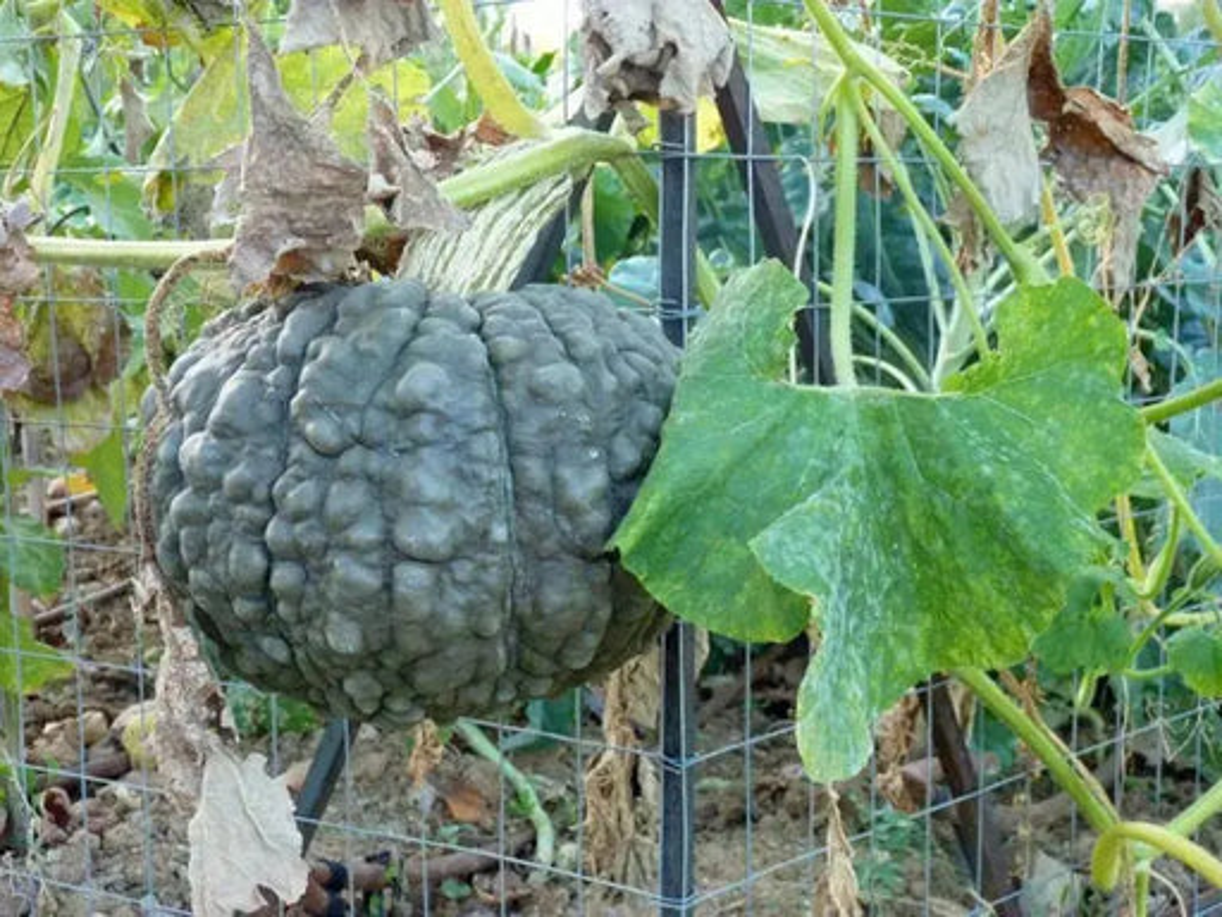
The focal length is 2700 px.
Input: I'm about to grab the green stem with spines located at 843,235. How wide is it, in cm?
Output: 1.0
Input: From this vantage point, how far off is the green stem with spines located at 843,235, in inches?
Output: 49.2
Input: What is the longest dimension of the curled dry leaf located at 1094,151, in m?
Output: 0.144
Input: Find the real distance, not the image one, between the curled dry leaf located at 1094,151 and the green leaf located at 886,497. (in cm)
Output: 35.5
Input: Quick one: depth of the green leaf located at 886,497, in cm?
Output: 112.3
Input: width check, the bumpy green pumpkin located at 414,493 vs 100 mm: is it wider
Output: Yes
